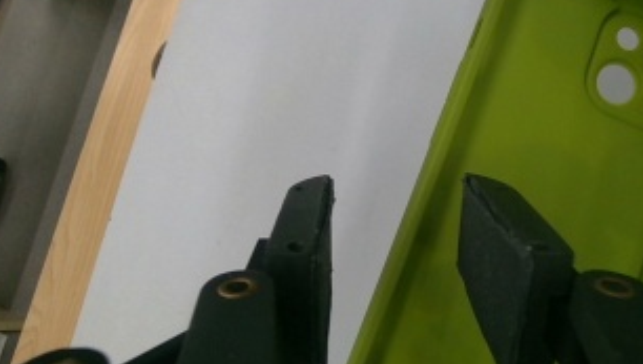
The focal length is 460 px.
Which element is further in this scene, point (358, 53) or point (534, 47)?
point (358, 53)

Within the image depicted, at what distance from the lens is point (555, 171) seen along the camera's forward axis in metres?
0.130

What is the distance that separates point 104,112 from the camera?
445 mm

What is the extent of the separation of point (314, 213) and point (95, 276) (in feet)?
1.060

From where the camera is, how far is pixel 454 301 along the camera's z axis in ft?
0.418

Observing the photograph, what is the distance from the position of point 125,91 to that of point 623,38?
41.1cm

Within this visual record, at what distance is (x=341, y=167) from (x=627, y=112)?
168 mm

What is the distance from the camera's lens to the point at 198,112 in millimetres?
352

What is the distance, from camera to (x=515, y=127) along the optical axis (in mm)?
131

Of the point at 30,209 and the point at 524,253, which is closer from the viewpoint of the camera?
the point at 524,253

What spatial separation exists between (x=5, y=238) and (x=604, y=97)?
5.946 feet

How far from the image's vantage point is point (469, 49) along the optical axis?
130 millimetres

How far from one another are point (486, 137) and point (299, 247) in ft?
0.253

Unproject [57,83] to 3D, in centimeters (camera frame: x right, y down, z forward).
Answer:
(-92.1, -34.6, 165.1)

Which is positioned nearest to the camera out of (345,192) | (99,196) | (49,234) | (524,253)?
(524,253)

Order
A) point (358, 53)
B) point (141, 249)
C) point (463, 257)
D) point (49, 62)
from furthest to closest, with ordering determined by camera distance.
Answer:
point (49, 62) → point (141, 249) → point (358, 53) → point (463, 257)

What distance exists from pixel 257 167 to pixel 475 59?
205mm

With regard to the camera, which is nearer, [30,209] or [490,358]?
[490,358]

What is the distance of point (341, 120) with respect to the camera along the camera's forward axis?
0.944 ft

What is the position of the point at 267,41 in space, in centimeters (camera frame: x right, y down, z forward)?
(-3.9, -10.3, 33.7)

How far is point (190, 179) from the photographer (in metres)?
0.337

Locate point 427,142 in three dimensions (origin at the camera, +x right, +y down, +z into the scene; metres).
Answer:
(0.060, -0.023, 0.256)

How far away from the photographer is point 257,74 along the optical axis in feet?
1.092
